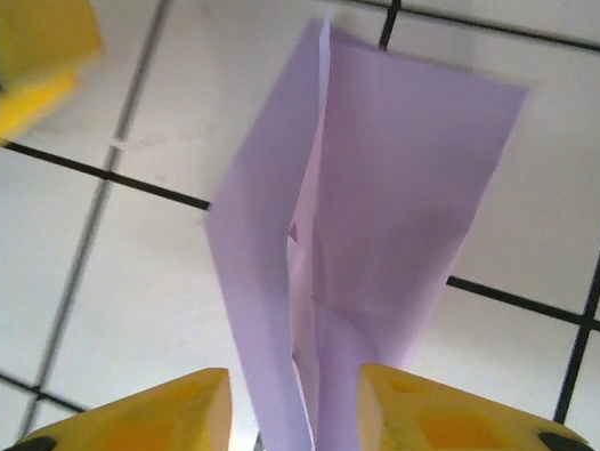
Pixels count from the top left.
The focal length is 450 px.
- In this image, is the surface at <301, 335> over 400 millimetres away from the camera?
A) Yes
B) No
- B
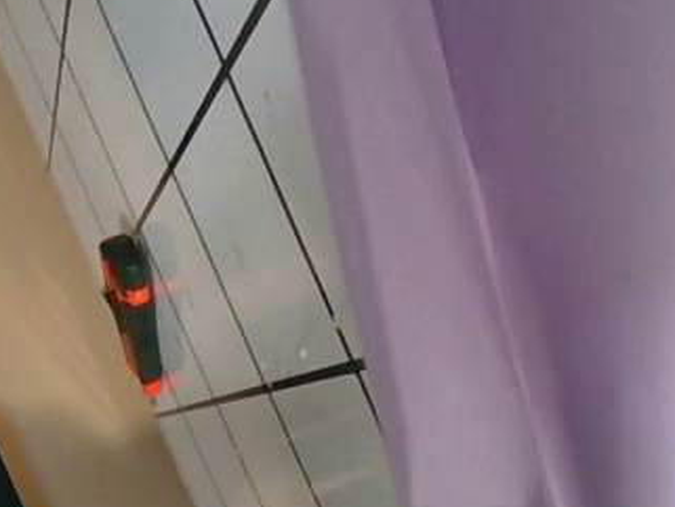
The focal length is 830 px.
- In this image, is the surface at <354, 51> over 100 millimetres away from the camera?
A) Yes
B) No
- A
